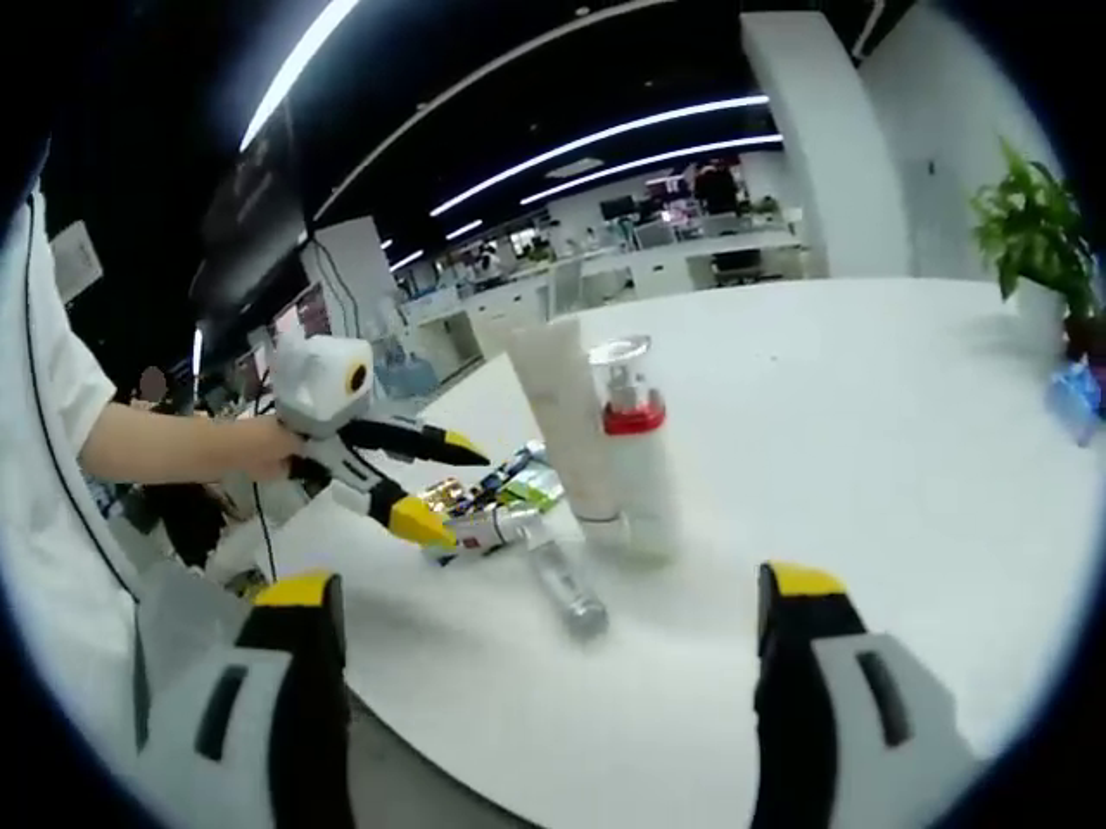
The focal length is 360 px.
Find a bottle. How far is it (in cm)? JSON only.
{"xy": [635, 413], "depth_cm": 20.9}
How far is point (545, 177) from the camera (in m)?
5.044
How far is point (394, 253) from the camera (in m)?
5.028
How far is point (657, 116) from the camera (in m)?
3.192
